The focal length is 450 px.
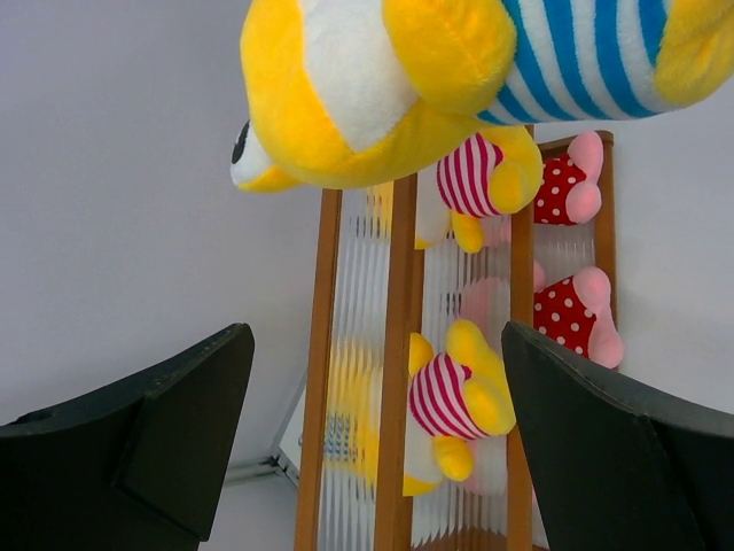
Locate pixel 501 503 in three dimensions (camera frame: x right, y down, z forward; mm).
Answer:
(154, 272, 532)

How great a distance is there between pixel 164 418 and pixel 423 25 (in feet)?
0.367

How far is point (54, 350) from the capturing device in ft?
1.789

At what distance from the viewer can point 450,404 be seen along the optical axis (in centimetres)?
37.3

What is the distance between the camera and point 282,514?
2.574 ft

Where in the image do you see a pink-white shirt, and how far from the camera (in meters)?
[453, 402], 0.371 meters

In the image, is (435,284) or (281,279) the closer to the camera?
(435,284)

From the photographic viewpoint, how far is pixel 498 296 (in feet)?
1.604

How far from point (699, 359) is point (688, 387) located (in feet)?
0.097

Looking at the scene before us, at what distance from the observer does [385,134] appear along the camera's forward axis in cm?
14.0

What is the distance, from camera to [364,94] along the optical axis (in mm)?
135

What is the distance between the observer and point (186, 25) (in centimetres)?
49.9

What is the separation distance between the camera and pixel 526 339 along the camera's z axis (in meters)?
0.124

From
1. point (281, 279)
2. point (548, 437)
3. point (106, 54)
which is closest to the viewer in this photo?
point (548, 437)

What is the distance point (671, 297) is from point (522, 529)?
0.935ft

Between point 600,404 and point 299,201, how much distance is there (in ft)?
2.102

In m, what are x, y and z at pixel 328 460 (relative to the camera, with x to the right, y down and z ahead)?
(-0.037, 0.155, 0.374)
